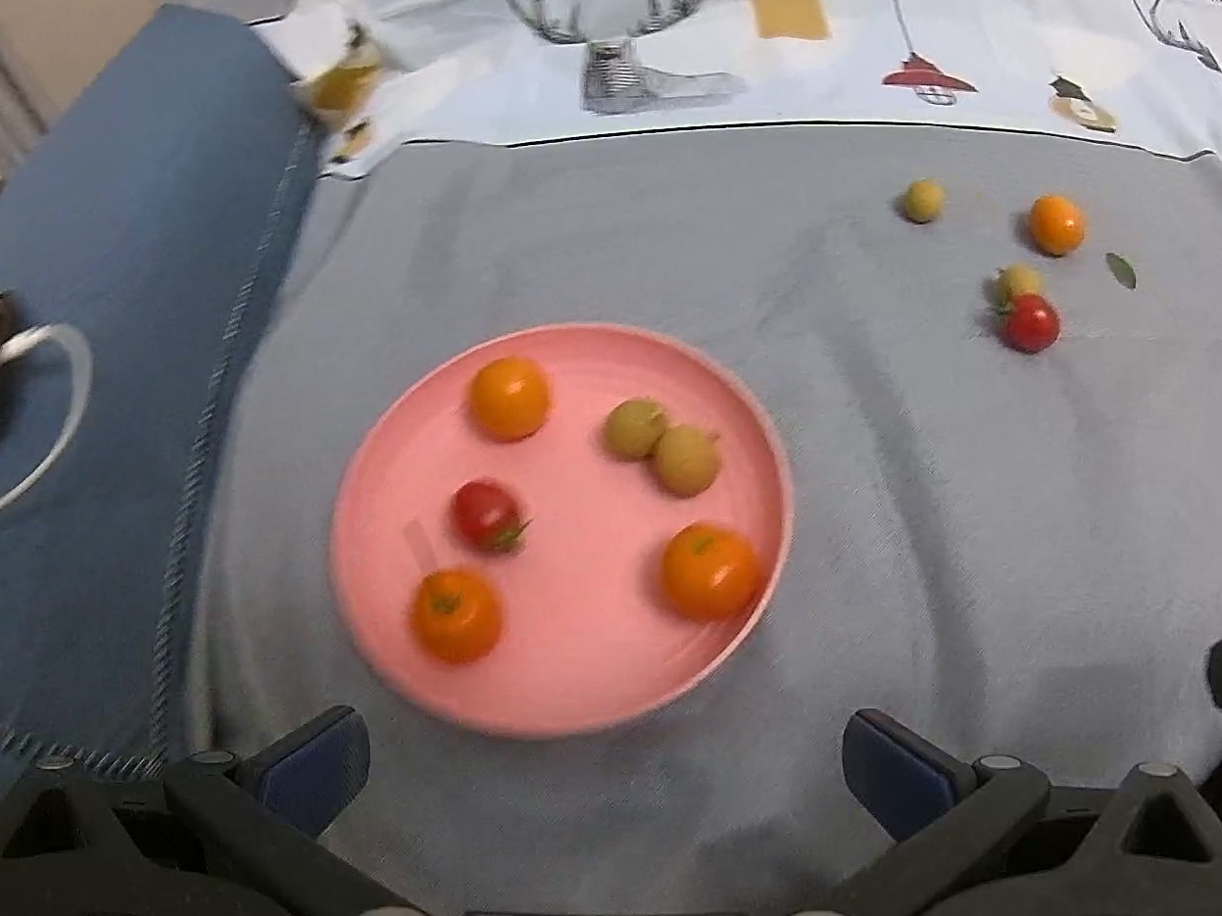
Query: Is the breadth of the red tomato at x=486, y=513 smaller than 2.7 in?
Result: Yes
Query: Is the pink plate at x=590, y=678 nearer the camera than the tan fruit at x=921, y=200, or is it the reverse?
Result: The pink plate
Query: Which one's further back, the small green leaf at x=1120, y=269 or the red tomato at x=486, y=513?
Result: The small green leaf
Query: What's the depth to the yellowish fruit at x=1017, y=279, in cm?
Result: 34.4 cm
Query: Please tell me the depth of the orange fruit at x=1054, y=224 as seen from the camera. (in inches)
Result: 14.1 in
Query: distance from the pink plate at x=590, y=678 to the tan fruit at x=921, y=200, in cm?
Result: 34.5 cm
